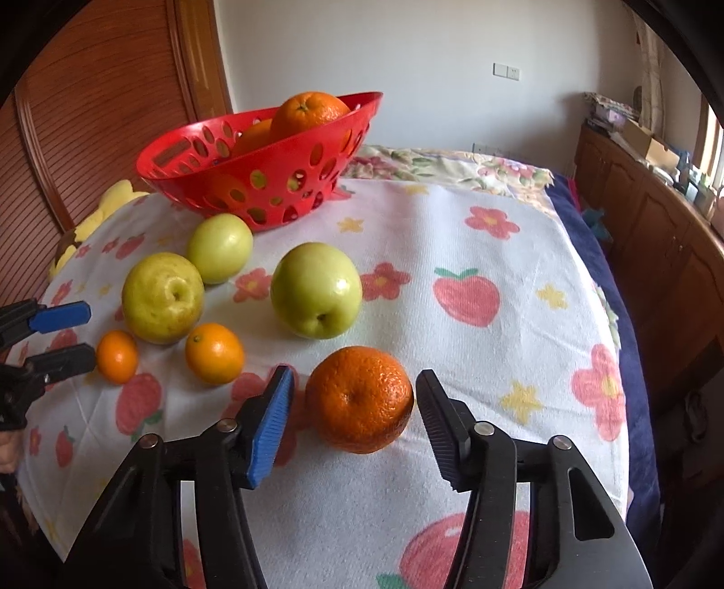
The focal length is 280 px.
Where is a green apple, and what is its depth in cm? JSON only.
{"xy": [315, 293], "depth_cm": 13.0}
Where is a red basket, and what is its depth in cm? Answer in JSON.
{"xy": [272, 185], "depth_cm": 17.5}
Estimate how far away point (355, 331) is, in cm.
16.1
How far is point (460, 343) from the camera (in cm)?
15.1
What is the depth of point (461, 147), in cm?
156.8
